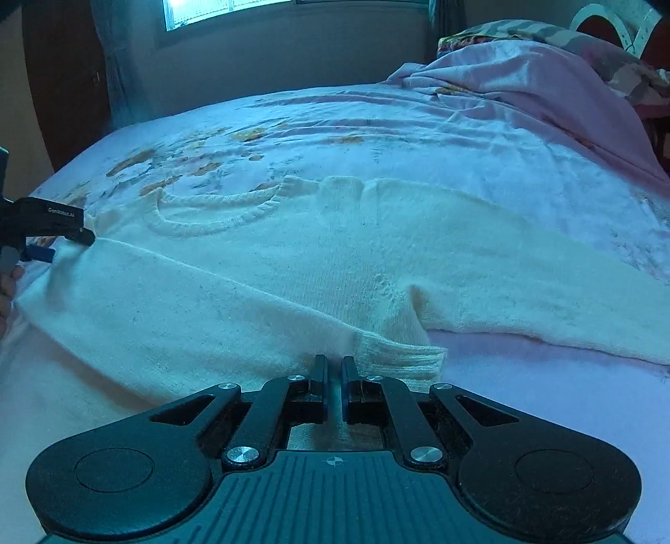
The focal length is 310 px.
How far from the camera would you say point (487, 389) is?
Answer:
5.3 in, roughly.
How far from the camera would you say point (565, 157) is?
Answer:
14.1 in, roughly.
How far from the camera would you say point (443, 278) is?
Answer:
7.5 in, roughly.
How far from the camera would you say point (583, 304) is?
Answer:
6.5 in, roughly.
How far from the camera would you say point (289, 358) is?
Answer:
5.9 in, roughly.
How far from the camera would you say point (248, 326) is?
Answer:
6.7 in, roughly.
